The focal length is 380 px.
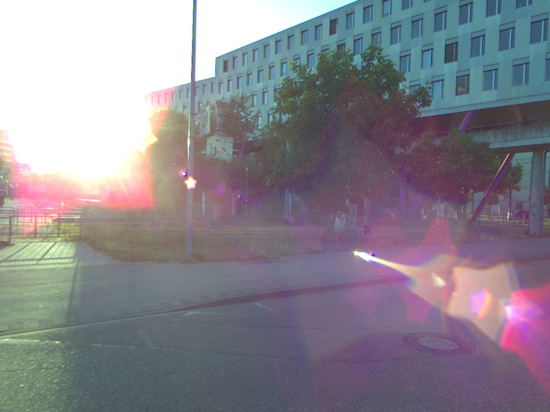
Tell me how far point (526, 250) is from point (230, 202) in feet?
90.2

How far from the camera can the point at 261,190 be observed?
31.4 metres

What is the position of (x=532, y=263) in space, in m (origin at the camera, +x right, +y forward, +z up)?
(7.64, 11.25, -1.63)

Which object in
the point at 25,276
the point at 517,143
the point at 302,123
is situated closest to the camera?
the point at 25,276

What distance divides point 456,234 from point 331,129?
8.47 metres

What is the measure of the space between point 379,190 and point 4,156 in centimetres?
8252

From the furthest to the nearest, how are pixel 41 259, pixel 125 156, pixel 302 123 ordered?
pixel 125 156 > pixel 302 123 > pixel 41 259

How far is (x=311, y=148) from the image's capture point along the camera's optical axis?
14326 mm

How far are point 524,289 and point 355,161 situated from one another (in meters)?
6.93

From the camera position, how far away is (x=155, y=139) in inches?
2124

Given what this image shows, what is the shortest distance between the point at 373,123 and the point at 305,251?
5.42 m

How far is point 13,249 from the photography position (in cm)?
945

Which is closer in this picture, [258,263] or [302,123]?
[258,263]

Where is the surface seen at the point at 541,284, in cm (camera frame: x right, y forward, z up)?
(556, 793, -157)

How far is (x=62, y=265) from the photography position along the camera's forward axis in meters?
7.52

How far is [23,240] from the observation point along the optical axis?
11.5m

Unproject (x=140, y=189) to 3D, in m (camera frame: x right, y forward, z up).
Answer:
(-14.19, 40.32, 1.68)

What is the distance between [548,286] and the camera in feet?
25.2

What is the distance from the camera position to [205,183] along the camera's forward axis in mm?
28285

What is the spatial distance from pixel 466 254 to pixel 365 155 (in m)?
4.94

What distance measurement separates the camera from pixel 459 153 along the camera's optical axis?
64.0 ft

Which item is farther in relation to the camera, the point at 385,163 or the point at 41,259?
the point at 385,163
